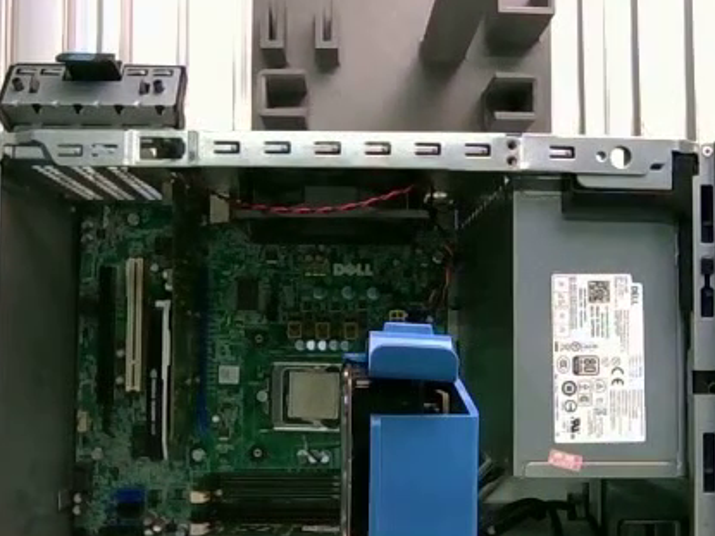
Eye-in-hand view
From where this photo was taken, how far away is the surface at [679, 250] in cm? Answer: That's 31.5 cm.
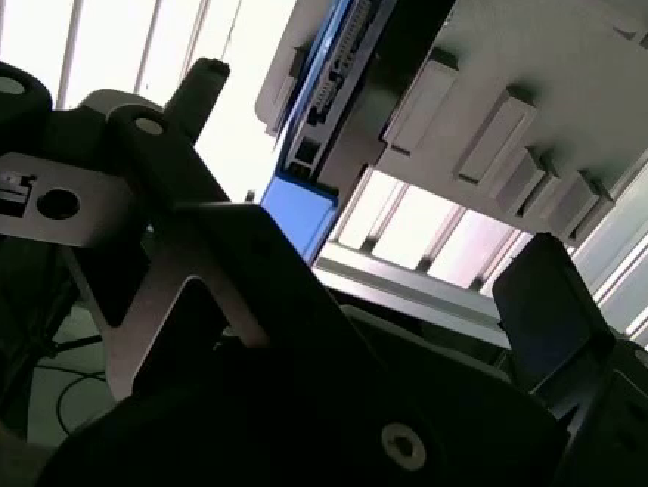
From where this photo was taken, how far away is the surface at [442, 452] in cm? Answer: That's 6.8 cm.
